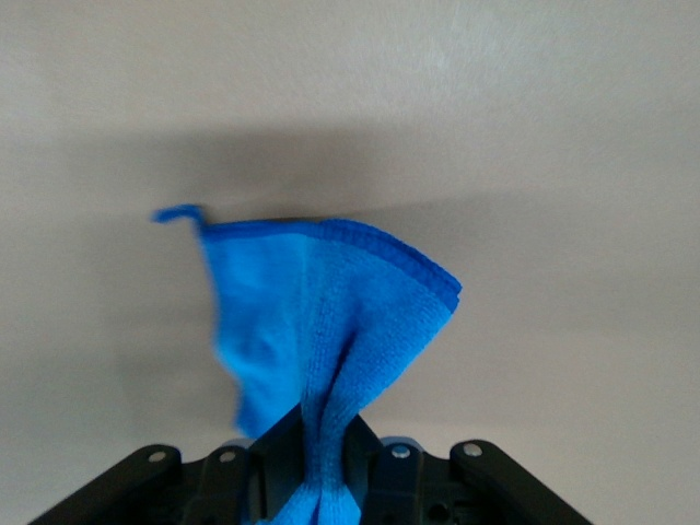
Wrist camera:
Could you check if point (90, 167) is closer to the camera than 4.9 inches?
no
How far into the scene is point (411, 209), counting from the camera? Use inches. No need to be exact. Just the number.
9
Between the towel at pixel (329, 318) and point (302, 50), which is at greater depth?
point (302, 50)
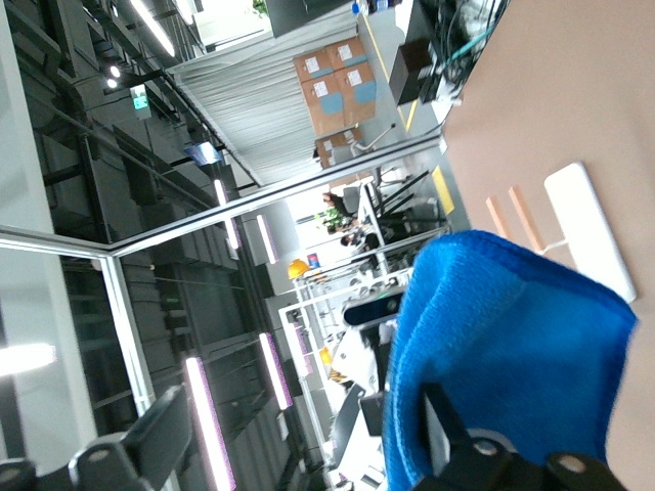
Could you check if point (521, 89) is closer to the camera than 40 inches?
yes
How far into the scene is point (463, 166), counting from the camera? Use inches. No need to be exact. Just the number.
46
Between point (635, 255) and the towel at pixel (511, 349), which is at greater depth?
point (635, 255)
